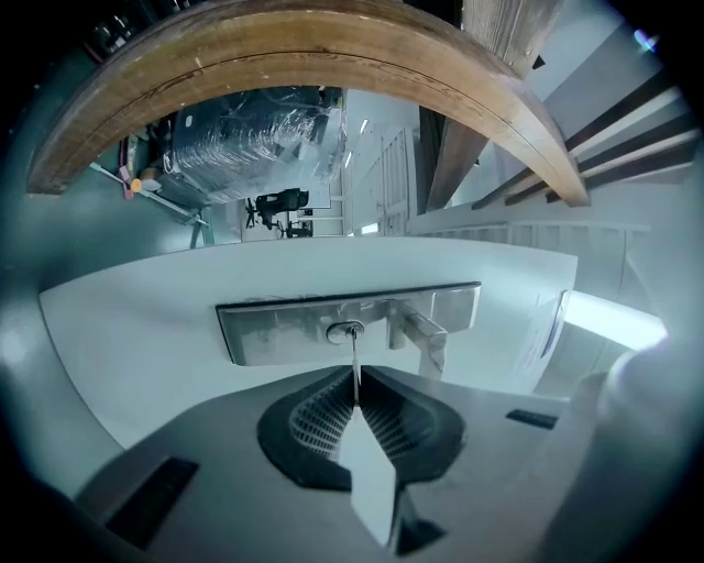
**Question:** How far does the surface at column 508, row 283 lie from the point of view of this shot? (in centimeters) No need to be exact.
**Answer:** 24 centimeters

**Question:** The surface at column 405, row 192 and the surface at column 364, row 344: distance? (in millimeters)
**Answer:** 2871 millimeters

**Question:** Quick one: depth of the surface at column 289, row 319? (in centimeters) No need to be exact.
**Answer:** 16 centimeters

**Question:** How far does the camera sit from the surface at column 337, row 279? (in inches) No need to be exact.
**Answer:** 6 inches

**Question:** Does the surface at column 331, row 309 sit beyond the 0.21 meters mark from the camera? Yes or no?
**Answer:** no

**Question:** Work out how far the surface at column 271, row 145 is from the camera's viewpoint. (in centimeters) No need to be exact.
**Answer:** 53 centimeters

